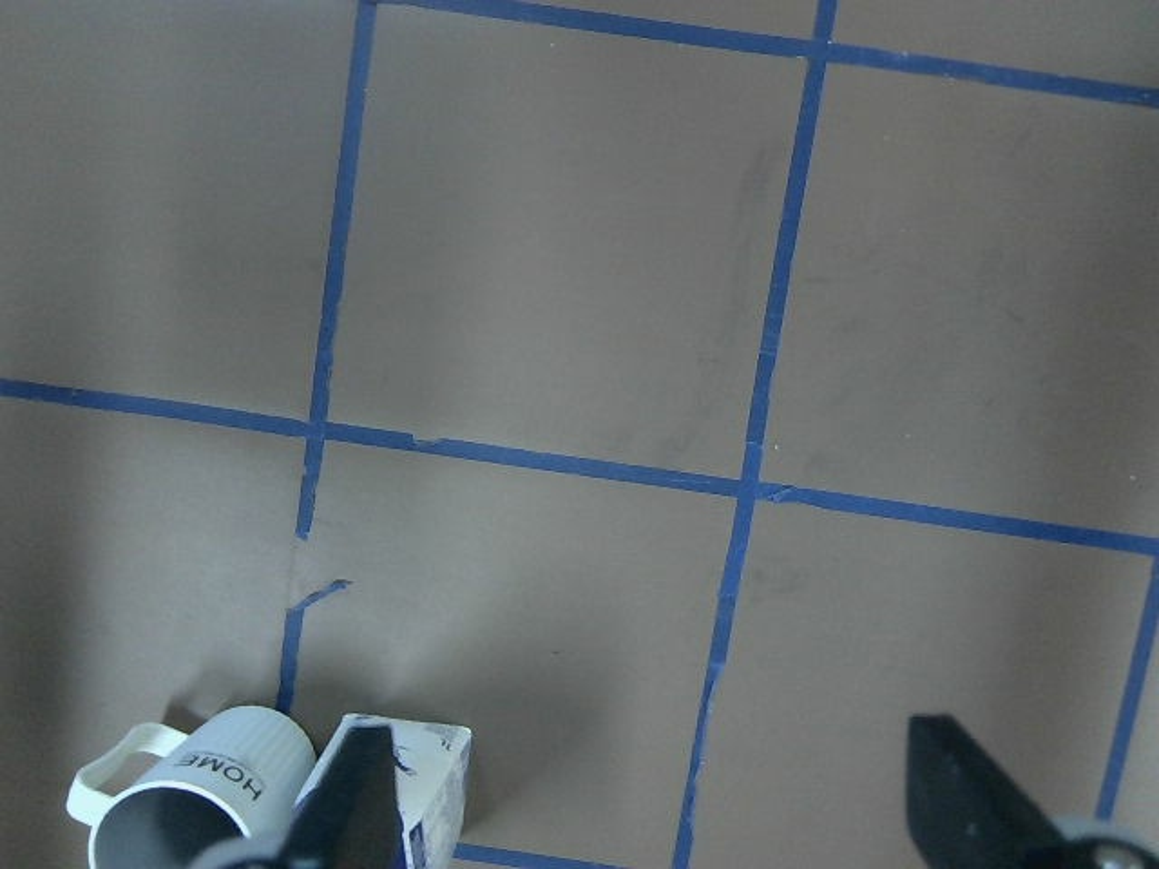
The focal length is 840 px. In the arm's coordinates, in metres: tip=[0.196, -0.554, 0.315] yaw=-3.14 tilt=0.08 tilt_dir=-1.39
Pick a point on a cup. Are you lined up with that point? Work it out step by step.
Cup: pixel (227, 779)
Going straight down, the gripper lands at: (614, 517)
Error right in the image ≈ -0.193 m
Error up in the image ≈ -0.117 m
Image right, in the arm's axes = (cos(yaw), sin(yaw)) = (cos(-3.14), sin(-3.14)) = (-1.000, -0.002)
Image up, in the arm's axes = (-sin(yaw), cos(yaw)) = (0.002, -1.000)
Move = error right * image right + error up * image up = -0.193 * (-1.000, -0.002) + (-0.117) * (0.002, -1.000) = (0.193, 0.117) m
New position = tip + move = (0.196, -0.554) + (0.193, 0.117) = (0.389, -0.437) m
Distance to move = sqrt(0.193^2 + 0.117^2) = 0.226 m
Lined up (within 0.02 m)? 0.226 >= 0.02, so no
